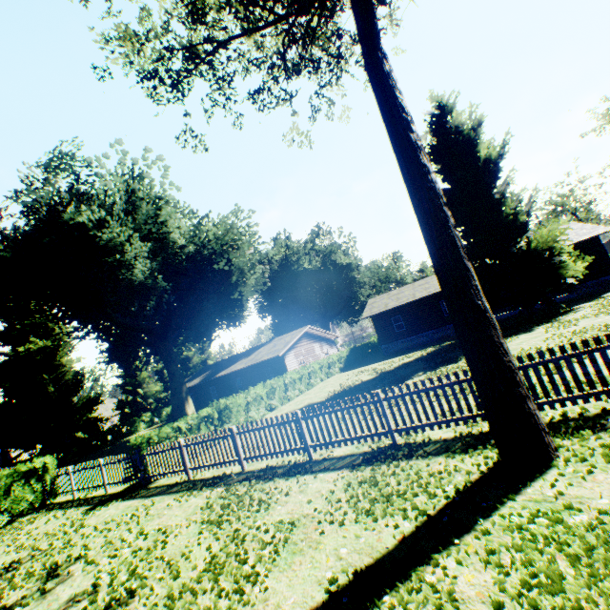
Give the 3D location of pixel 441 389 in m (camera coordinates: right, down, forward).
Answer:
(3.27, 2.02, 7.30)

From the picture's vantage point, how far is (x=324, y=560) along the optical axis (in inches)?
172

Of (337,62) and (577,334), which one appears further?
(577,334)

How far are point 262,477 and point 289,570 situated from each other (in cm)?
438

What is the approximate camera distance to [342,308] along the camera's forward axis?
5241 centimetres

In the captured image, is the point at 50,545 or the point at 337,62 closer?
the point at 337,62

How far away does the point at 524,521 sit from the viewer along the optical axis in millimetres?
3816

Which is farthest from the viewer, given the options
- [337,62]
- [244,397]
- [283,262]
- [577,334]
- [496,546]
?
[283,262]

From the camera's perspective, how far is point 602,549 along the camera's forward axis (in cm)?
317

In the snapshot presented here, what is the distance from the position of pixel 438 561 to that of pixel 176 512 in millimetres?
7099

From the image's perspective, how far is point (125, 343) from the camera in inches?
1342

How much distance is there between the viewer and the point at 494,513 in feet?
13.8

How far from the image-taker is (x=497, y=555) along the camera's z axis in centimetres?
353

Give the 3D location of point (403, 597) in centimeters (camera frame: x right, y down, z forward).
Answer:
(109, 322, 336)

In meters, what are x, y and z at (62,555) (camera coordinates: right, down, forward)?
(-6.17, 6.36, 7.75)

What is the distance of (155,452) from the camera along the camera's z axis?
455 inches

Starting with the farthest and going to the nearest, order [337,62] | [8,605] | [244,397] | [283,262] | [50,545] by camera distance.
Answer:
[283,262]
[244,397]
[50,545]
[337,62]
[8,605]

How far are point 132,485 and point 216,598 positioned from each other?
35.0ft

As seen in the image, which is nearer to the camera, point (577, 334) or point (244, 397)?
point (577, 334)

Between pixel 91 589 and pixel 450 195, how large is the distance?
29791mm

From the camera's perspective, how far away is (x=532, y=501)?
4180 millimetres

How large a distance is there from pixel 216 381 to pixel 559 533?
121 feet

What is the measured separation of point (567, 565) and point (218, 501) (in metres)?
7.22
